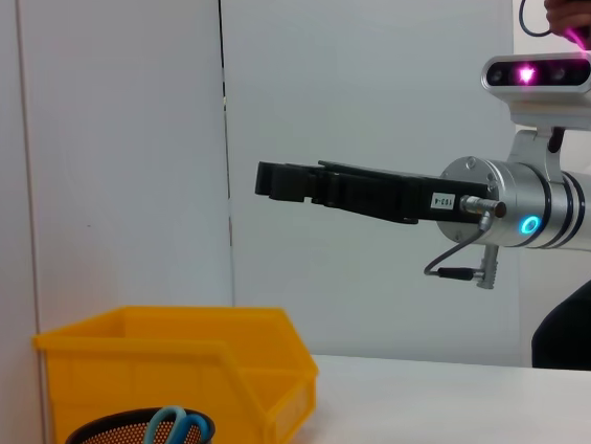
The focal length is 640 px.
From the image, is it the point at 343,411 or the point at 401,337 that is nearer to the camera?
the point at 343,411

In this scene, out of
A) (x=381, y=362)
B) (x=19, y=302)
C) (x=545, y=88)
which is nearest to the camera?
(x=545, y=88)

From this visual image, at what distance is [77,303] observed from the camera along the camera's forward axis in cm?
61.7

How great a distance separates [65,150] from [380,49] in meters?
0.460

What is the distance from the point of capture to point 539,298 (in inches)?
106.76

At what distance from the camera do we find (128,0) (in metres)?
0.707

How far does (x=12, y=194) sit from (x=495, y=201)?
0.390 m

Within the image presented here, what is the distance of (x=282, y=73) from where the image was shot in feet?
2.988

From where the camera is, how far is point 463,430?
2.024 ft

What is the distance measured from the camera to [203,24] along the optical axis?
879 mm

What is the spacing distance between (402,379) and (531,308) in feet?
6.963

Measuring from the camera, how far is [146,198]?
736mm

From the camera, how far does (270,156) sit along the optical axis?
0.925 meters

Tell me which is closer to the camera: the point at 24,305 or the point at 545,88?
the point at 545,88

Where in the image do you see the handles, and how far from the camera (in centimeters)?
(172,429), 38.6 centimeters

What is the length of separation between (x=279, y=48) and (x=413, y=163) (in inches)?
9.87

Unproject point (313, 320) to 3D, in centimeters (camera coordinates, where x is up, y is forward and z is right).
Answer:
(-14.4, 92.3, 2.6)

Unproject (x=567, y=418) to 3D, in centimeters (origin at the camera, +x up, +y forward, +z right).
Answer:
(-19.4, 64.0, 26.8)
